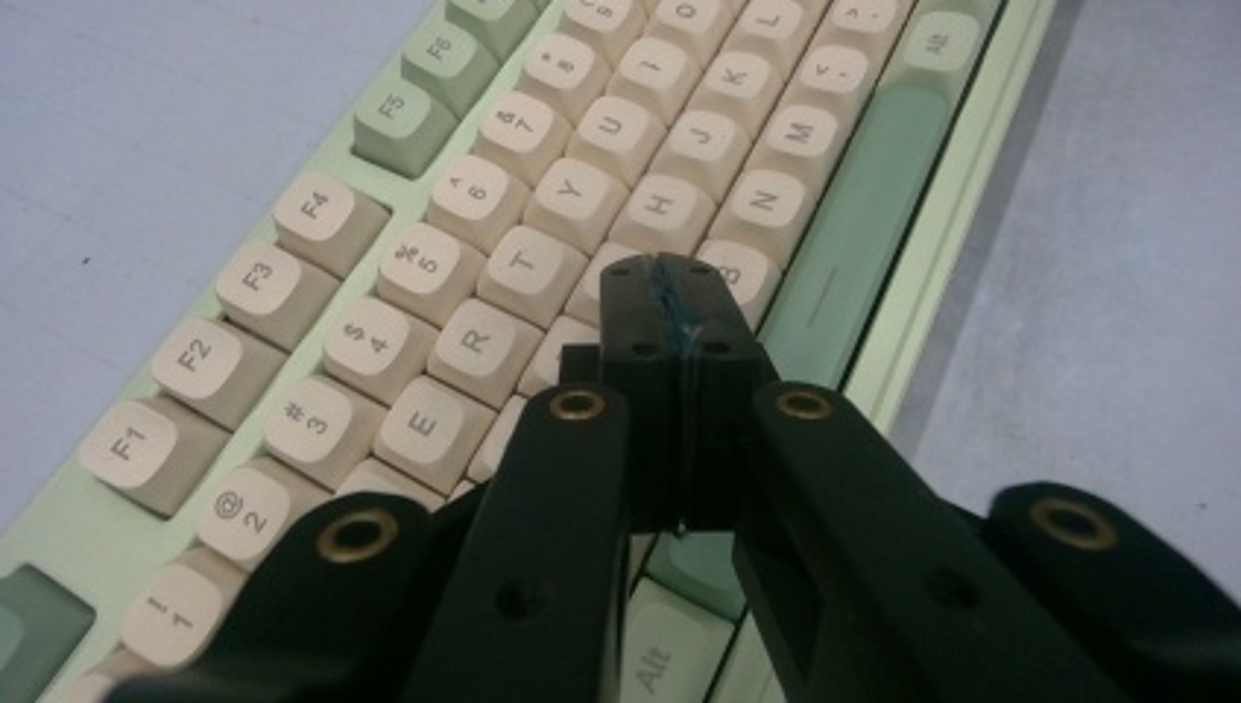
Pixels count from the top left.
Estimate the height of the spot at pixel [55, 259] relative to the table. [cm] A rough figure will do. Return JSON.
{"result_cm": 0}
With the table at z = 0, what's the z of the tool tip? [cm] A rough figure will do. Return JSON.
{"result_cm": 4}
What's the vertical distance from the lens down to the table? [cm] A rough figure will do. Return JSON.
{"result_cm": 14}
